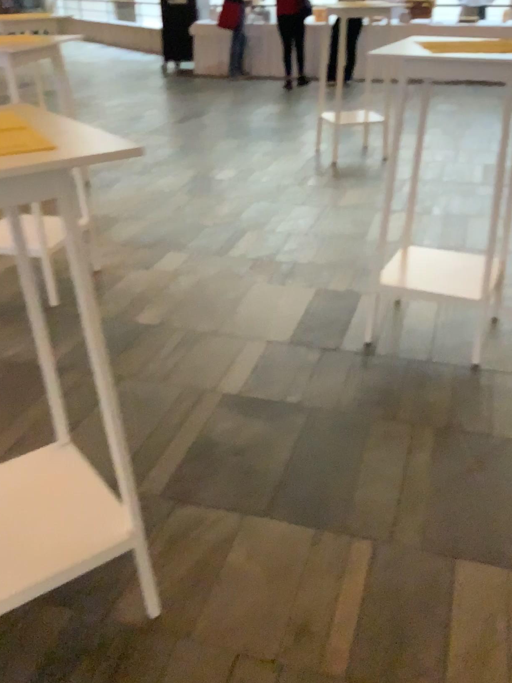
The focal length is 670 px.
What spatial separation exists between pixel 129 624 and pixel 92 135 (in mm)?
1191

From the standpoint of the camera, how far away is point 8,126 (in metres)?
1.37

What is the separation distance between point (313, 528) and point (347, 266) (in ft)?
6.49

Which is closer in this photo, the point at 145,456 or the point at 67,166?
the point at 67,166

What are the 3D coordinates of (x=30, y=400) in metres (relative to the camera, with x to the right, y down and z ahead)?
(-0.88, 0.23, 2.62)

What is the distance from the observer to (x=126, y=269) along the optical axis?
3.71 meters

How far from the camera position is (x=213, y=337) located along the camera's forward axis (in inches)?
119

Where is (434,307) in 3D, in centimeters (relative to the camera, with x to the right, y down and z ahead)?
(87, -17, 324)

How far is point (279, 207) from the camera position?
15.2 feet

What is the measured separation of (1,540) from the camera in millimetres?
1585

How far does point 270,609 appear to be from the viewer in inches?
68.6

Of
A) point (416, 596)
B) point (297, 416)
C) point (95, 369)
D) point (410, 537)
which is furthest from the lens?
point (297, 416)

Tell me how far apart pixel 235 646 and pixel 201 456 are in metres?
0.75

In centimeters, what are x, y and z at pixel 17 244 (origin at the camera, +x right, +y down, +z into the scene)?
(-61, -25, 172)

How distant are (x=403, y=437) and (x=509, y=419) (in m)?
0.41

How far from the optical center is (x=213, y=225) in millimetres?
4331

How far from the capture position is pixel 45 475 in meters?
1.78

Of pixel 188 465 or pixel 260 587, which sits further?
pixel 188 465

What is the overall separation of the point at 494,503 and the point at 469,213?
2.70 m

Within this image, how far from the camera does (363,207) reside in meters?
4.59

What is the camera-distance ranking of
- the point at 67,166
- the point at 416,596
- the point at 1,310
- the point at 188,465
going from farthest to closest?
the point at 1,310
the point at 188,465
the point at 416,596
the point at 67,166

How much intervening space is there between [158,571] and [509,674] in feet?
3.03

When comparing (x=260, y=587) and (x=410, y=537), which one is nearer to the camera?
(x=260, y=587)
